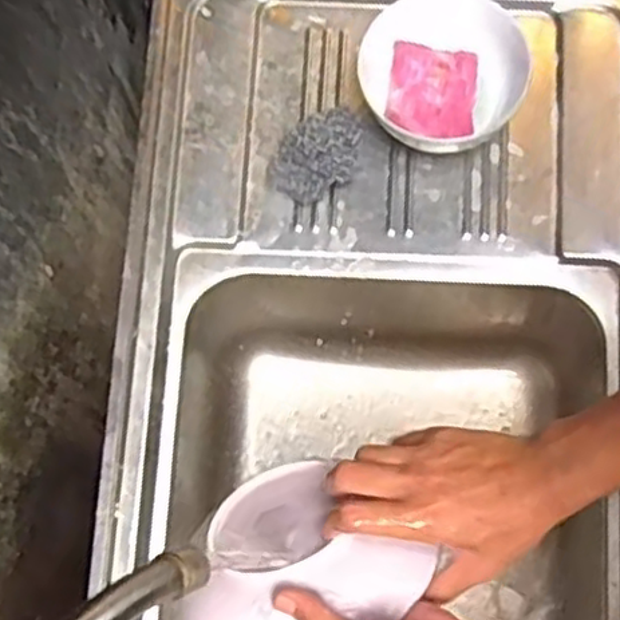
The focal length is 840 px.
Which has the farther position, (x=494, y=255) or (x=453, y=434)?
(x=494, y=255)

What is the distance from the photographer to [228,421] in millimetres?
888

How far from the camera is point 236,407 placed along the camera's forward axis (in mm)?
893

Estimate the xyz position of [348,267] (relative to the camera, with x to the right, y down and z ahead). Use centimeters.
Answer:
(3.7, -3.4, 78.4)

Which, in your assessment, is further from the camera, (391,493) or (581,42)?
(581,42)

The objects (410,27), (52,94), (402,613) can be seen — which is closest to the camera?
(402,613)

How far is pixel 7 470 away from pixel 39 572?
10.3 centimetres

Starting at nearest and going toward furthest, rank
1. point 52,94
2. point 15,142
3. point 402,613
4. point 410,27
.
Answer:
point 402,613 < point 15,142 < point 52,94 < point 410,27

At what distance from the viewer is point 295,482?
59.0cm

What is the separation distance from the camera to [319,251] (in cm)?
78.8

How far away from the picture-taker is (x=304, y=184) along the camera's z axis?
79.2cm

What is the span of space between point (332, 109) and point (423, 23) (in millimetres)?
112

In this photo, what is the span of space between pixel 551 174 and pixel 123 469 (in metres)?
0.47

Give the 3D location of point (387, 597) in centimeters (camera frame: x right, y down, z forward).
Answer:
(4.9, 18.3, 50.9)

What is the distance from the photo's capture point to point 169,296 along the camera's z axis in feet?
2.56

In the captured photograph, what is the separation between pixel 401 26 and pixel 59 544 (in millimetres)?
556

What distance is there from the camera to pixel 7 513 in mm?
645

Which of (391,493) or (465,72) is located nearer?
(391,493)

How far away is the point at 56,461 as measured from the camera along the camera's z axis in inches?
29.98

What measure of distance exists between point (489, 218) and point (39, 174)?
1.255 ft

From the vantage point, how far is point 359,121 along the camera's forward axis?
32.03 inches

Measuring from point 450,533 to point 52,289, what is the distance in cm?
41.2

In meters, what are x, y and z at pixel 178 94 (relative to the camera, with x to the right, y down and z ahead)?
(-0.117, -0.189, 0.841)
